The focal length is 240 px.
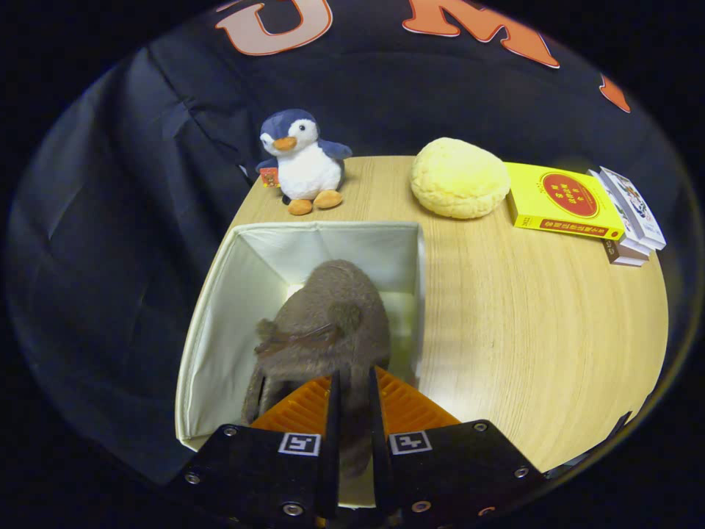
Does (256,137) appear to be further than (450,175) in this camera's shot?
Yes

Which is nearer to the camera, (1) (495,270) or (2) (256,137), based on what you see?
(1) (495,270)

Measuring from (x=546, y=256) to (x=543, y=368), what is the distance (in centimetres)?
20.8

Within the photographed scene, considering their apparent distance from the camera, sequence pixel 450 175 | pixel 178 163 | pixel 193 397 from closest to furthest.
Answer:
1. pixel 193 397
2. pixel 450 175
3. pixel 178 163

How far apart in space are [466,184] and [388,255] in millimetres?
192

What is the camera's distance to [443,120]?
1.484 ft

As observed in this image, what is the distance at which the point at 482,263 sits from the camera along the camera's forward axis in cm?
33.4

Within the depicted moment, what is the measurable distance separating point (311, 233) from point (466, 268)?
0.24m

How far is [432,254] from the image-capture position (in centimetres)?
36.3

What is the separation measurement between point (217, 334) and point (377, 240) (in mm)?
182

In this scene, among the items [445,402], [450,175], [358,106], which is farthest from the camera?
[358,106]

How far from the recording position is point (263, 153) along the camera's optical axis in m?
0.76

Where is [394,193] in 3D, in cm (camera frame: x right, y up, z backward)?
(8.1, 15.8, -44.3)

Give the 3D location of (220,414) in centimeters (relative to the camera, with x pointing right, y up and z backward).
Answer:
(-13.5, -17.1, -17.1)

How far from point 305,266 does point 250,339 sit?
121 mm

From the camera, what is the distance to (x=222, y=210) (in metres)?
0.83

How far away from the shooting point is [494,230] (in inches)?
14.08

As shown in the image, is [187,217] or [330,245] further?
[187,217]

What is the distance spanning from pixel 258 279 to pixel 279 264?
0.04m

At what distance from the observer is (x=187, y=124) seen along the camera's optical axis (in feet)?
1.68

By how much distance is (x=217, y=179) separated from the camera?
2.415 ft

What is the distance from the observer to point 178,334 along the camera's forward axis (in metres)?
0.61

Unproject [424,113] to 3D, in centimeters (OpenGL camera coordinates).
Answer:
(17.1, 41.8, -45.2)
